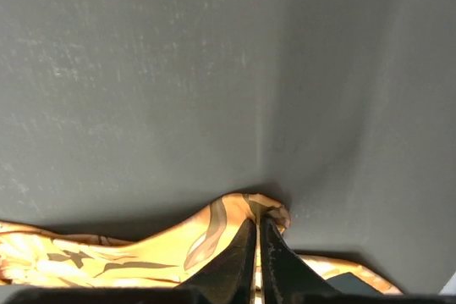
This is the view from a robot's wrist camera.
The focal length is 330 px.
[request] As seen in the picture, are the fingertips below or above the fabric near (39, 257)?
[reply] above
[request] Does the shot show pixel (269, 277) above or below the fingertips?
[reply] below
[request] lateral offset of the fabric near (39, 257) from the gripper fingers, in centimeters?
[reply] left: 11.5
